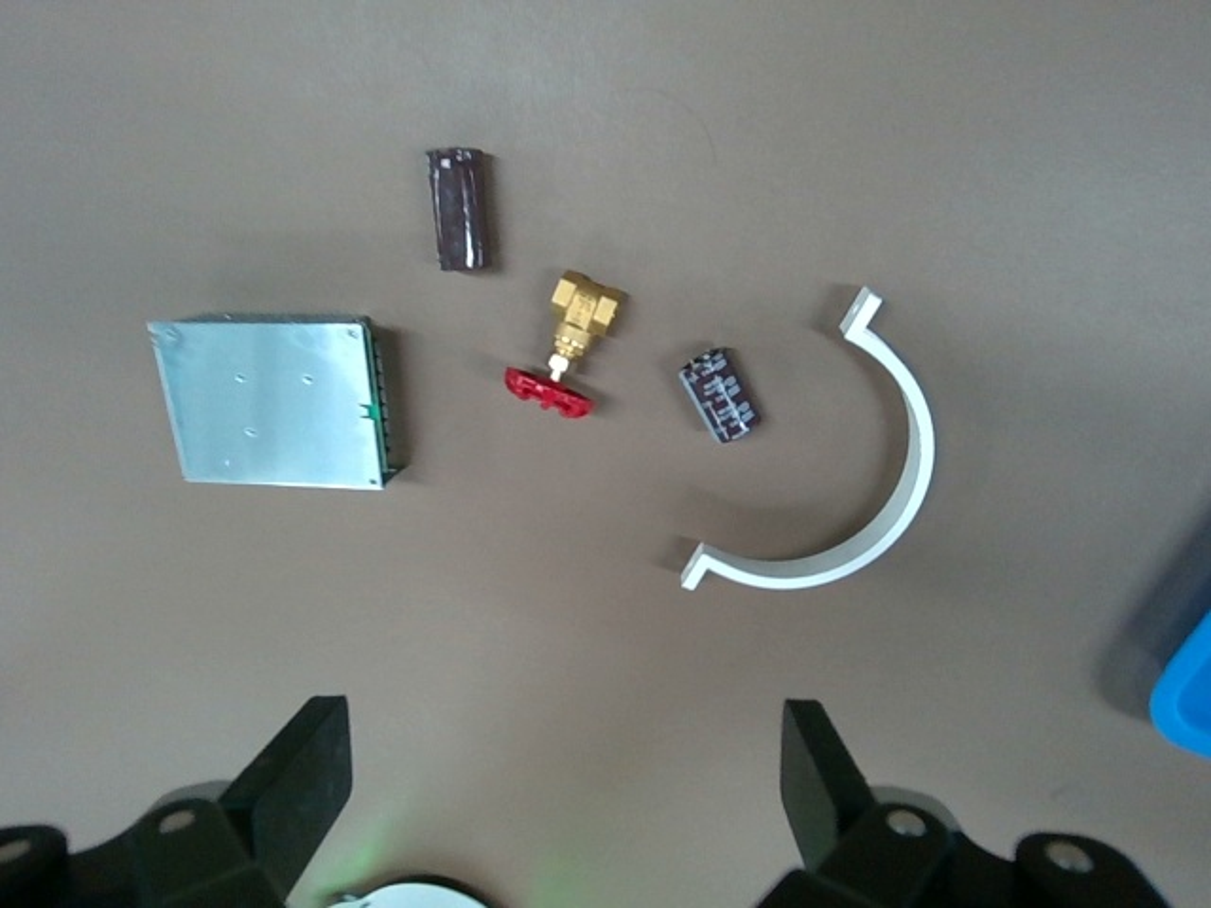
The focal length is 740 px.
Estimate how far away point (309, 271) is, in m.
0.430
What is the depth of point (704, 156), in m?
0.382
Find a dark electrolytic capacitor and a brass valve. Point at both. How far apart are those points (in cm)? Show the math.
Dark electrolytic capacitor: pixel (456, 169), depth: about 37.9 cm
Brass valve: pixel (587, 307), depth: about 39.5 cm
Gap across the image: about 9.6 cm
Depth gap = 39.5 - 37.9 = 1.6 cm
Total distance = sqrt(gap across the image^2 + depth gap^2) = sqrt(9.6^2 + 1.6^2) = 9.7 cm
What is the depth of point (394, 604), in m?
0.502
